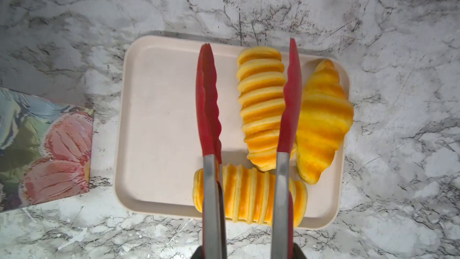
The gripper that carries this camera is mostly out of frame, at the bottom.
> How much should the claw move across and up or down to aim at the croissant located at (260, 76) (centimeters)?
Right 2 cm, up 7 cm
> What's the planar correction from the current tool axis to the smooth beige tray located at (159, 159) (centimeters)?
Left 12 cm, down 3 cm
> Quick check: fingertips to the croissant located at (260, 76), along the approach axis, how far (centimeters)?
16 cm
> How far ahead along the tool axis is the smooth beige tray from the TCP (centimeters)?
16 cm
